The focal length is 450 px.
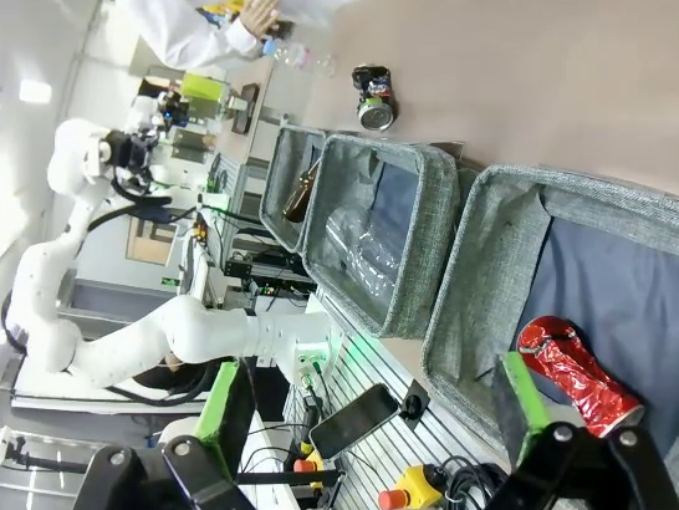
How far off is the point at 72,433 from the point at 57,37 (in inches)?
152.60

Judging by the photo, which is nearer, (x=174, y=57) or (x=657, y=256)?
(x=657, y=256)

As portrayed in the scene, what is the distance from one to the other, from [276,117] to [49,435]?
348.5cm

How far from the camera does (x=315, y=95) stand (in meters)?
1.075

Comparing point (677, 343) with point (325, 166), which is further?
point (325, 166)

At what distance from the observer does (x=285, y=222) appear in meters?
1.005

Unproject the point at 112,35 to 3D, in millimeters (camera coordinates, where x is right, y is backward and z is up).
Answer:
(-2928, -4773, 2774)

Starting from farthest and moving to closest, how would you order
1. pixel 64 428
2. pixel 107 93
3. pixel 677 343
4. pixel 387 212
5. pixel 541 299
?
1. pixel 107 93
2. pixel 64 428
3. pixel 387 212
4. pixel 541 299
5. pixel 677 343

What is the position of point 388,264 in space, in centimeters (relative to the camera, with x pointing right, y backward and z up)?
(7.2, -65.6, -1.4)

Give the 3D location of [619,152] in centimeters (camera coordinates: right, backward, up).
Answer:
(25.4, -34.6, 9.3)

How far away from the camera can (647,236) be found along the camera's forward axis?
30.4 cm

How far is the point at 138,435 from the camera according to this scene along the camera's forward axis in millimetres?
3748

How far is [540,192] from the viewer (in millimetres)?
403

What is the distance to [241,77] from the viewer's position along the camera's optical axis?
2679 millimetres

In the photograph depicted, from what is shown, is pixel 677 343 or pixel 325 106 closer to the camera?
pixel 677 343

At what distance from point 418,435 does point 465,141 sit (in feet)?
1.695

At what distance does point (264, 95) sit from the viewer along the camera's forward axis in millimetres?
2207

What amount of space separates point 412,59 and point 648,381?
1.966 ft

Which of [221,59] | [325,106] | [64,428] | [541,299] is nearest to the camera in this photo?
[541,299]

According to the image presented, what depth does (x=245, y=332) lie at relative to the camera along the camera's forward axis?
102.7cm

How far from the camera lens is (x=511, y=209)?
1.377ft

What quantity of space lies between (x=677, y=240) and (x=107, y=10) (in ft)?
20.515

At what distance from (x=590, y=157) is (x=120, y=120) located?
19.171 ft
